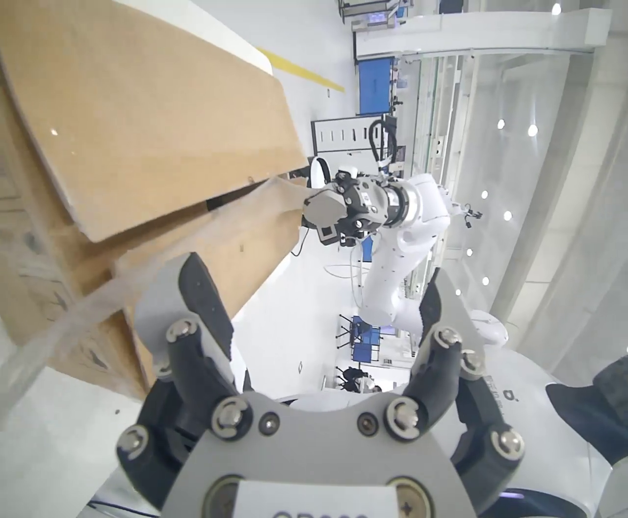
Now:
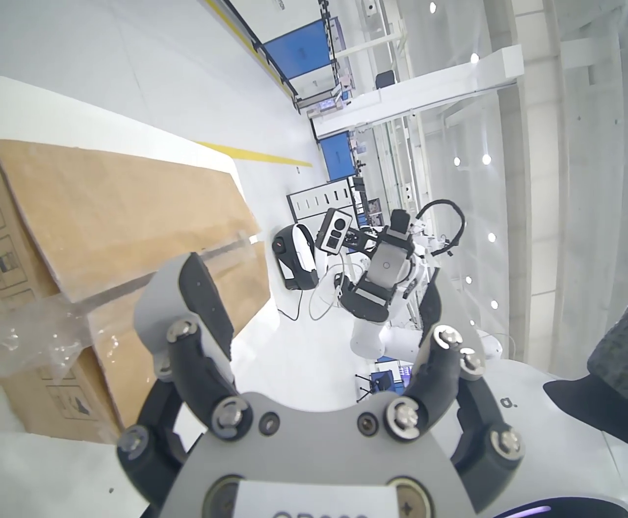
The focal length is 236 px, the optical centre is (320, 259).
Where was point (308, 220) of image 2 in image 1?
[329, 155]
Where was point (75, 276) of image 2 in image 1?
[92, 202]
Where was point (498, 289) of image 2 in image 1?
[495, 268]
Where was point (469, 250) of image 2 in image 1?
[481, 223]
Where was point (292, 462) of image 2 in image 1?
on the gripper
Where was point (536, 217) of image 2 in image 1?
[560, 206]
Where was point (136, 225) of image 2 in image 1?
[172, 133]
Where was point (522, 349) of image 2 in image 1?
hidden
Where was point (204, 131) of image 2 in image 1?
[232, 20]
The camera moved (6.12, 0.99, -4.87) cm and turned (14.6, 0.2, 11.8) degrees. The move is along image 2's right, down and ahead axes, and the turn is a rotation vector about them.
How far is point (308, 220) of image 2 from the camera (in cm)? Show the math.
Same point in image 1: (329, 155)
Lens distortion: small
Corrected for the turn = (329, 155) rotated by (-14.6, -0.2, -11.8) degrees = (314, 221)
Parallax in x = 314 - 308 = 6 px, too small to triangulate
Depth ≈ 320.3 cm
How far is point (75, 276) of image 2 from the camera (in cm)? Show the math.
Same point in image 1: (92, 202)
Lens distortion: too large to triangulate
Depth ≈ 14.6 cm
